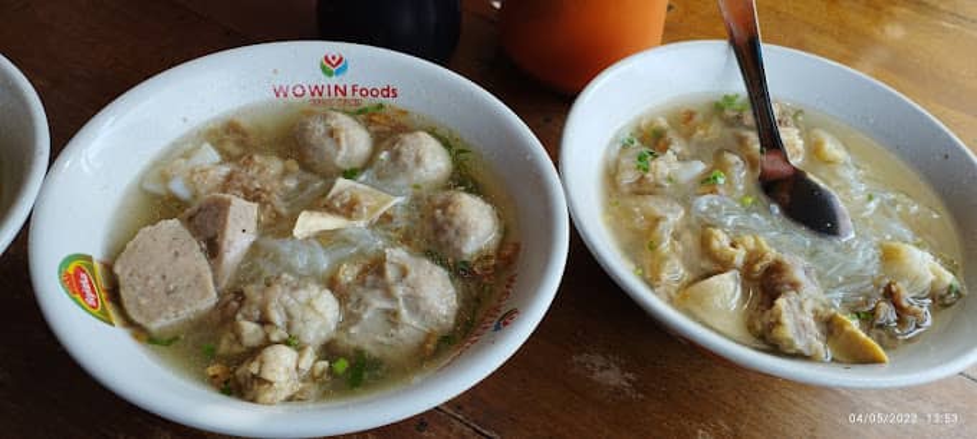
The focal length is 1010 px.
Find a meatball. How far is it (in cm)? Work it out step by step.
Pixel: (397, 306)
Endpoints: (334, 342), (450, 279)
Size in the image = √((450 - 334)² + (342 - 279)²) = 132 px
Actual size ≈ 4.8 cm
Distance = focal length × actual size / size in the image = 1010 × 4.8 / 132 = 36.7 cm
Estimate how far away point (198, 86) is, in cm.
40.8
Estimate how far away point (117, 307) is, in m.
0.35
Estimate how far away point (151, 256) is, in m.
0.37
